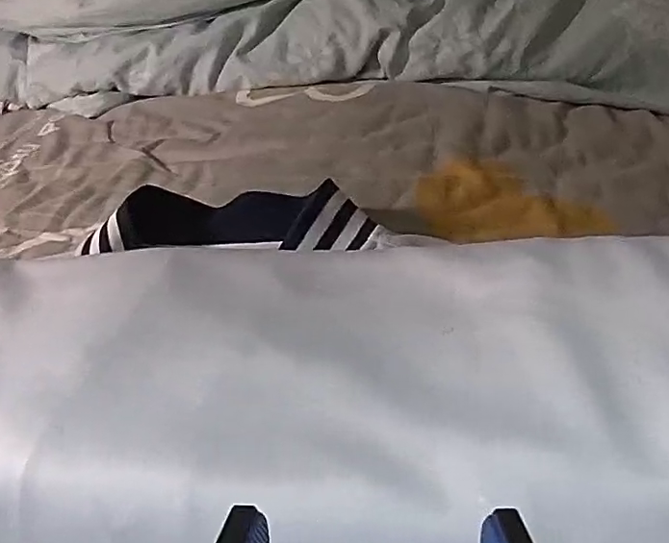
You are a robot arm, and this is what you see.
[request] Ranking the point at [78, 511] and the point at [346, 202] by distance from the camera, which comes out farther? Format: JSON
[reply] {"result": "point at [346, 202]"}
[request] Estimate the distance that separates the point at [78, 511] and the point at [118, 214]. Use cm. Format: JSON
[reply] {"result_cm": 23.2}
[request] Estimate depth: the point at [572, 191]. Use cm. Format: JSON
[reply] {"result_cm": 39.2}
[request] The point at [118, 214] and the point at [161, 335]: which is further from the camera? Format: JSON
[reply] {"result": "point at [118, 214]"}
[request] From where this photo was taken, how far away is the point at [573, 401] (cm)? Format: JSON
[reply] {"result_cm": 16.3}
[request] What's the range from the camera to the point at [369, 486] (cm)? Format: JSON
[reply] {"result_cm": 15.4}
